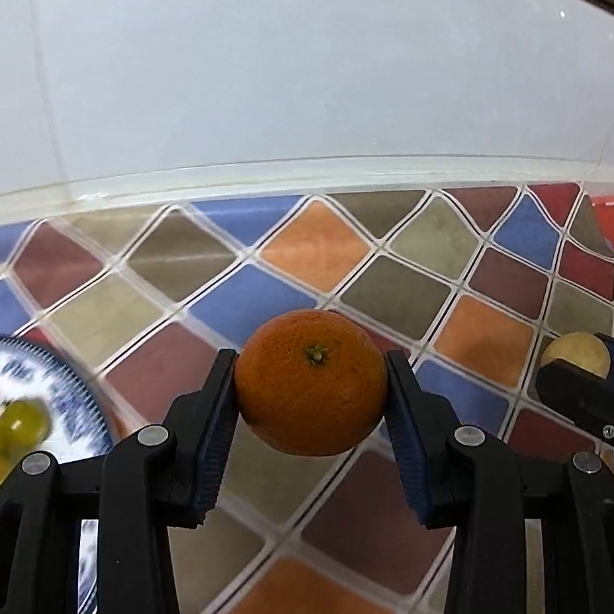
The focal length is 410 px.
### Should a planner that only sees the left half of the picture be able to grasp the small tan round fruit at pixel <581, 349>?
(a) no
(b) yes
a

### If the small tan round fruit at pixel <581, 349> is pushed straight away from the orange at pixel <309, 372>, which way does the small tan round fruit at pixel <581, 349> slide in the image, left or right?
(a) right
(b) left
a

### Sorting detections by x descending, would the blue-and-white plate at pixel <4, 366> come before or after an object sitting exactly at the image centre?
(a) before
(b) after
b

